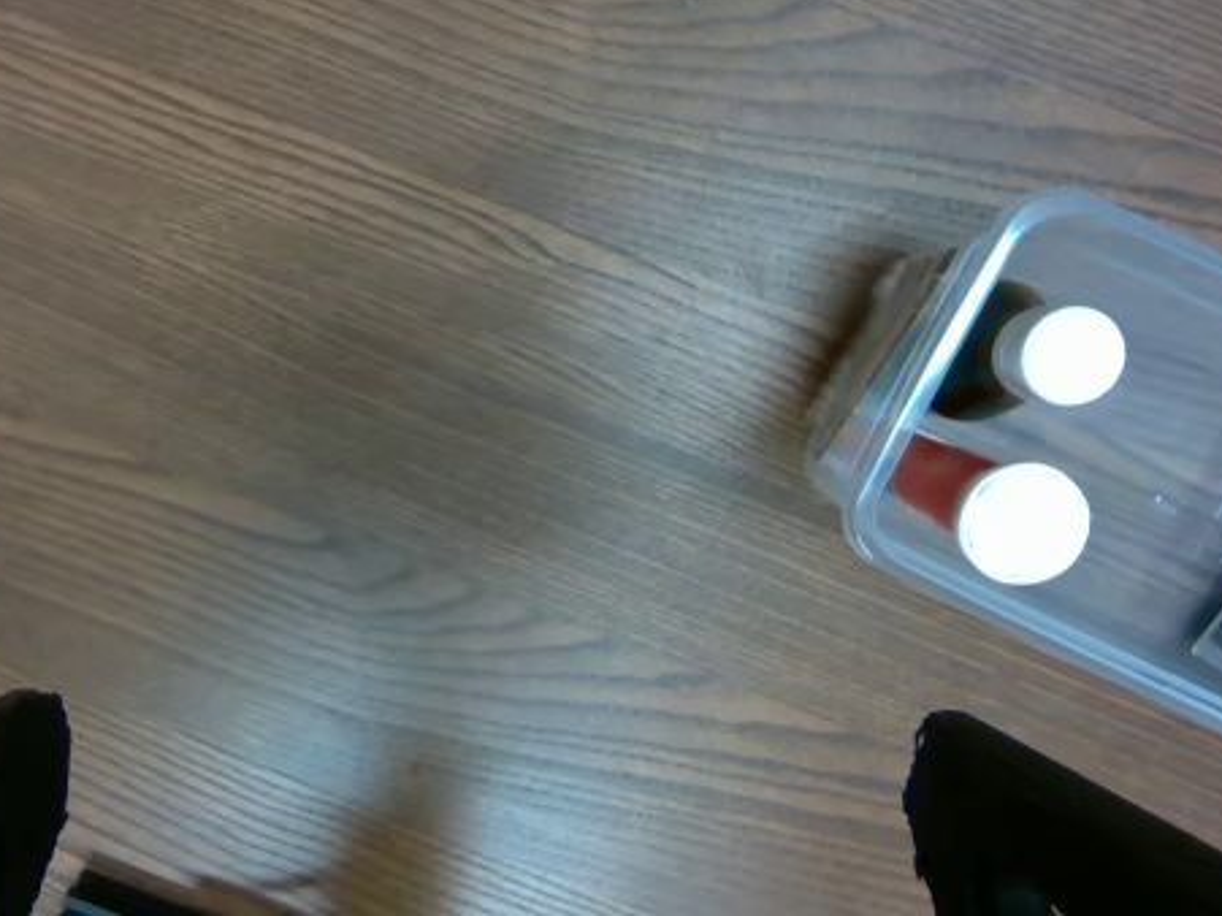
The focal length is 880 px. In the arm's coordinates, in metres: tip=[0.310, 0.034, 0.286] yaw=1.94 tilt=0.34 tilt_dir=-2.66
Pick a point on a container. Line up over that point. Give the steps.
Container: pixel (1190, 453)
Spot straight below the gripper: (510, 429)
Error right in the image ≈ 0.291 m
Error up in the image ≈ -0.007 m
Image right, in the arm's axes = (cos(yaw), sin(yaw)) = (cos(1.94), sin(1.94)) = (-0.361, 0.933)
Image up, in the arm's axes = (-sin(yaw), cos(yaw)) = (-0.933, -0.361)
Move = error right * image right + error up * image up = 0.291 * (-0.361, 0.933) + (-0.007) * (-0.933, -0.361) = (-0.099, 0.274) m
Target = tip + move = (0.310, 0.034) + (-0.099, 0.274) = (0.211, 0.308) m
Distance to move = sqrt((-0.099)^2 + 0.274^2) = 0.291 m
Lined up already (within 0.02 m)? 0.291 >= 0.02, so no
